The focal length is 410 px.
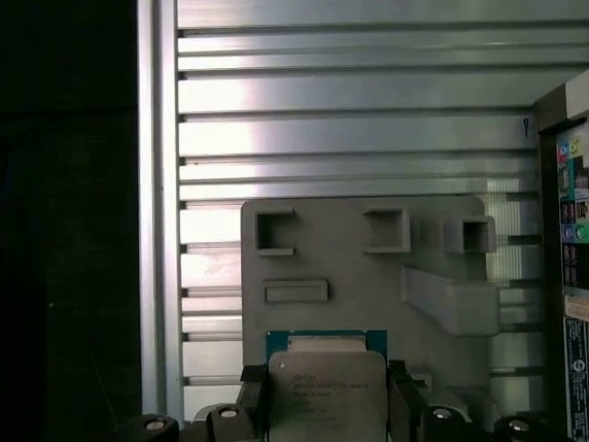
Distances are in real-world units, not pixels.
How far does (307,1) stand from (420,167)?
0.186m

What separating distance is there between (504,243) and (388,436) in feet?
0.911

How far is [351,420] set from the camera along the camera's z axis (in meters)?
0.146

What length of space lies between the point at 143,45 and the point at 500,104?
334mm

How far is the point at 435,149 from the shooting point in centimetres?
37.1

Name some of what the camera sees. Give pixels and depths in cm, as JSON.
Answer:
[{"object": "cpu", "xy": [326, 404], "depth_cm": 14.7}]

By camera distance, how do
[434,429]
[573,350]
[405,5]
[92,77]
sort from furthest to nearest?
[92,77] → [405,5] → [573,350] → [434,429]

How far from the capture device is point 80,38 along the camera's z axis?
121.0cm

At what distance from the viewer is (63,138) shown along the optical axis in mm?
1211

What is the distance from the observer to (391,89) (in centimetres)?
37.3

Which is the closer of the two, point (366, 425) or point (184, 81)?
point (366, 425)

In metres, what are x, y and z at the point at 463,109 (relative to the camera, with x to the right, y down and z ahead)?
(0.157, -0.103, 0.374)

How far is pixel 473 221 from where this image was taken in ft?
1.067

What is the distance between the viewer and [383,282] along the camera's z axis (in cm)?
36.2

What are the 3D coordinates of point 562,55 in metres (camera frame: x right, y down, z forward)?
(0.248, -0.153, 0.370)

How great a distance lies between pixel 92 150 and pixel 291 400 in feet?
4.083

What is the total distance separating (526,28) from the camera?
1.219ft

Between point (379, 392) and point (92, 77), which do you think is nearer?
point (379, 392)
